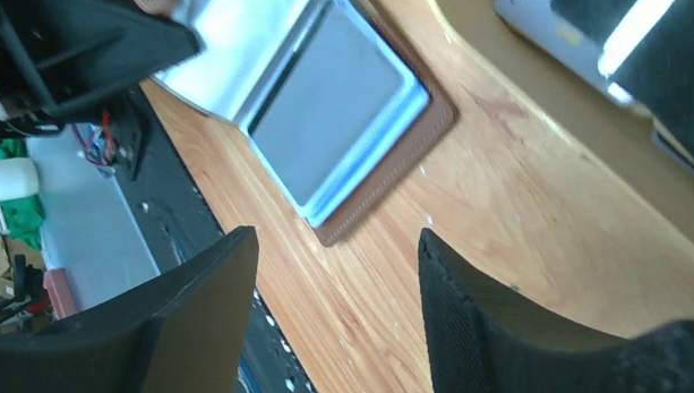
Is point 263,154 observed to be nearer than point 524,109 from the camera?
No

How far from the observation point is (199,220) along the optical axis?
1.236 ft

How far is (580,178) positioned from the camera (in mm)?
157

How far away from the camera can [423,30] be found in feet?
0.630

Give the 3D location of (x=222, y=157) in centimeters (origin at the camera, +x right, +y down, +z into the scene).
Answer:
(-8.5, -2.7, 33.4)

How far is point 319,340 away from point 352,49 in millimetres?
166

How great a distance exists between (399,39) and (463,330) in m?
0.150

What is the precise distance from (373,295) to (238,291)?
0.426 ft

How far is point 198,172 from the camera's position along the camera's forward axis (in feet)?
1.195

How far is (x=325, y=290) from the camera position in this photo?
0.271 metres

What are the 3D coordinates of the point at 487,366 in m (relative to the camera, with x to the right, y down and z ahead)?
(0.019, 0.023, 0.067)

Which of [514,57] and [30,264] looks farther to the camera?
[30,264]

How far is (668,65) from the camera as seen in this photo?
0.117 m

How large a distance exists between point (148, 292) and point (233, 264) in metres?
0.028

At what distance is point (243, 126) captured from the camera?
0.254 metres

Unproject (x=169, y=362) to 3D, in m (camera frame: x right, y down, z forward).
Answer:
(-0.028, 0.026, 0.079)

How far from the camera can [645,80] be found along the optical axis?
0.122 metres

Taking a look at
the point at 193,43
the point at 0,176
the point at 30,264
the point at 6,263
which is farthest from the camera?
the point at 6,263

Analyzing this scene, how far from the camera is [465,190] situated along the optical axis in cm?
19.1

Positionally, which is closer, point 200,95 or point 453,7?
point 453,7

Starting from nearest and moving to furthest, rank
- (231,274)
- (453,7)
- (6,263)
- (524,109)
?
(231,274) < (453,7) < (524,109) < (6,263)

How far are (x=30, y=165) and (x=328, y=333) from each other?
74.7 cm

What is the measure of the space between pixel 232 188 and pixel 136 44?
12.2 centimetres
